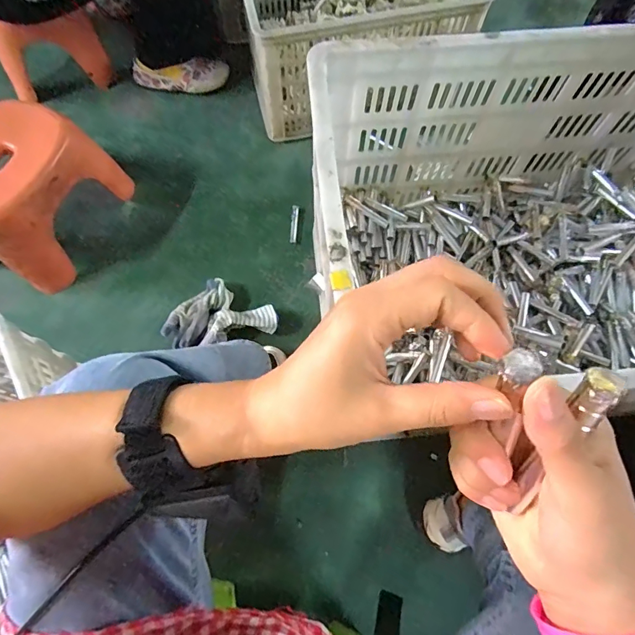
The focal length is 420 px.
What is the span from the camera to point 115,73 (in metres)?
1.014

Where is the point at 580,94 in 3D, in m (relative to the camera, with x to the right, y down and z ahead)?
(0.389, -0.330, 0.626)

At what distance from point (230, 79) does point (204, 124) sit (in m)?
0.126

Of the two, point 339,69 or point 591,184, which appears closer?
point 339,69

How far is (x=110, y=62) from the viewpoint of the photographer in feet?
3.311

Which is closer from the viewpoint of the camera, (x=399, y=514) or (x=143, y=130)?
(x=399, y=514)

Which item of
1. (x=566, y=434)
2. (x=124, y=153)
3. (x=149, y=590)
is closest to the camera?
(x=566, y=434)

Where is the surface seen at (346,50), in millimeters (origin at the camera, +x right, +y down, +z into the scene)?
(37, -337, 534)

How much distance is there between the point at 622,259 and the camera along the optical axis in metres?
0.730

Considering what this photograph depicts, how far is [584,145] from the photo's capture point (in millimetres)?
734

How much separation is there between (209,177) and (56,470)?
837 millimetres

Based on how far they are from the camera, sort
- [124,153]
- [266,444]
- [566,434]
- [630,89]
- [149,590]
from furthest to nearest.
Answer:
[124,153] > [630,89] > [149,590] > [266,444] > [566,434]

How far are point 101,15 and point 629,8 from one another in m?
1.033

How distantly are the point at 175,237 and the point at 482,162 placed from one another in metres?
0.631

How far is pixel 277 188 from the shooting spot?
931mm

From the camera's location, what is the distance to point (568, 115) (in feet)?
2.175

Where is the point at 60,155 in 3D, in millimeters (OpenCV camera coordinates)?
(-458, -288, 753)

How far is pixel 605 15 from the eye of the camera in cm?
66.5

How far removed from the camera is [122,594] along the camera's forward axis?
0.967 ft

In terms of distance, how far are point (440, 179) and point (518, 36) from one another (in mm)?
267

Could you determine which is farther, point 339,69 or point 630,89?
point 630,89

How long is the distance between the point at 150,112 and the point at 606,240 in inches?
39.79

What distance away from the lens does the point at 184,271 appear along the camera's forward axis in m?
0.882
